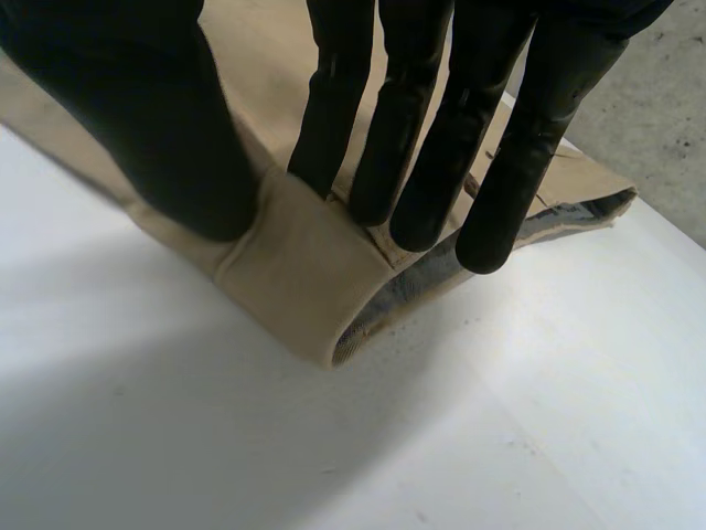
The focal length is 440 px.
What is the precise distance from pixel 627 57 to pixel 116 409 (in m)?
0.667

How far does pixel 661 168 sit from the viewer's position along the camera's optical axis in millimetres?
543

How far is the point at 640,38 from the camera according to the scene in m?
0.538

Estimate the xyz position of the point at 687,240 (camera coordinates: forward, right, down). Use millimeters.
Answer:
(506, 398, -25)

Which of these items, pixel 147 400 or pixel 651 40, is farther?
pixel 651 40

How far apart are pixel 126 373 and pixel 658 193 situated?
0.628 metres

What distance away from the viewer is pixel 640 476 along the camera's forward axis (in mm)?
222

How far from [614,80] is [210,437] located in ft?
2.101

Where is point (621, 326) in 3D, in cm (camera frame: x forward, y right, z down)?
(30.2, 19.1, 4.5)

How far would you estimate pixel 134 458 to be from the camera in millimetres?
154

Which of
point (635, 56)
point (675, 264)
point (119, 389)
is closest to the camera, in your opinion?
point (119, 389)

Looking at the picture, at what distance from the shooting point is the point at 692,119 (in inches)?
20.31

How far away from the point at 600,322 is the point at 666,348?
0.060 metres

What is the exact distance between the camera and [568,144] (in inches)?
23.72

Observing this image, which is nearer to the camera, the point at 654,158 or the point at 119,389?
the point at 119,389

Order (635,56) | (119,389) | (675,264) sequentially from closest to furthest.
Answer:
(119,389) < (675,264) < (635,56)

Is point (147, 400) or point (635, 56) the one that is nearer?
point (147, 400)

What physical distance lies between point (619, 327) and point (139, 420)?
0.986ft

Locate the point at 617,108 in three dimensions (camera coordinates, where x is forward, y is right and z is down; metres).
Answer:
(0.566, 0.352, -0.201)

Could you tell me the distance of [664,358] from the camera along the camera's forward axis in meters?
0.297

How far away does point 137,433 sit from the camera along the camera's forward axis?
159mm

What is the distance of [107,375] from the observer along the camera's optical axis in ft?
0.549

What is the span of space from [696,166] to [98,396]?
64.8cm
